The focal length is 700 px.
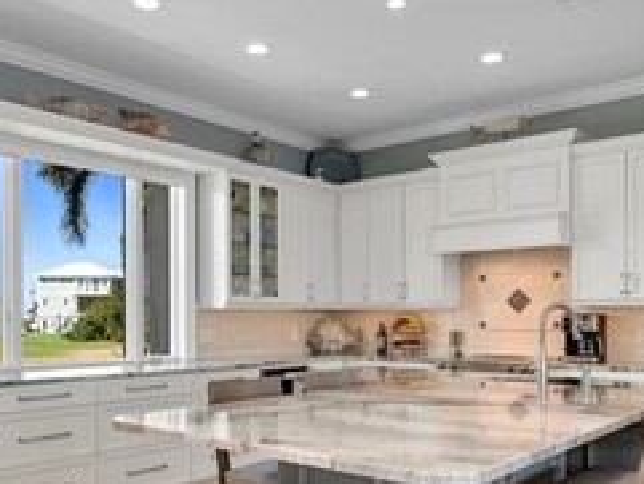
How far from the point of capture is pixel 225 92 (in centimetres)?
543

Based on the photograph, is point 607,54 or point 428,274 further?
point 428,274

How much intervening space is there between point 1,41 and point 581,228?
4.06 metres

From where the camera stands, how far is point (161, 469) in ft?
14.3

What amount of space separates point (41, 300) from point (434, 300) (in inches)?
124

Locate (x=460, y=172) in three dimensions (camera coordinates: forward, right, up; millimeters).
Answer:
(5704, 1069, 506)

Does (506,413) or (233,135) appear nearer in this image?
(506,413)

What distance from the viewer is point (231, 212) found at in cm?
550

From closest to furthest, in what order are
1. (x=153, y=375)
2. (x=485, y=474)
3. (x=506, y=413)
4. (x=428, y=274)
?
1. (x=485, y=474)
2. (x=506, y=413)
3. (x=153, y=375)
4. (x=428, y=274)

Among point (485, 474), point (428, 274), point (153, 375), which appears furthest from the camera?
point (428, 274)

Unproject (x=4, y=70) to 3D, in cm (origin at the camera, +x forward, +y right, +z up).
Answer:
(444, -201, 105)

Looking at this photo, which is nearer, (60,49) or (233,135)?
(60,49)

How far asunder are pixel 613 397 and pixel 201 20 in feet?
9.69

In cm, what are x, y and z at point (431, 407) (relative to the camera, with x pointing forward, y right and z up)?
(233, 36, -57)

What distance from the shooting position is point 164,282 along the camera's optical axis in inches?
216

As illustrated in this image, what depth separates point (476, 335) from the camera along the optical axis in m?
6.03

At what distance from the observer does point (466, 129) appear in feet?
20.6

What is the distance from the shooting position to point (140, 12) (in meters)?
4.02

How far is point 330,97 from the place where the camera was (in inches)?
222

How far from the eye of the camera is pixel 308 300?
619 centimetres

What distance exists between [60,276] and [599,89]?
414cm

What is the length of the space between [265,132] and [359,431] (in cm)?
486

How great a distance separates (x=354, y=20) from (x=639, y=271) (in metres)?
2.57
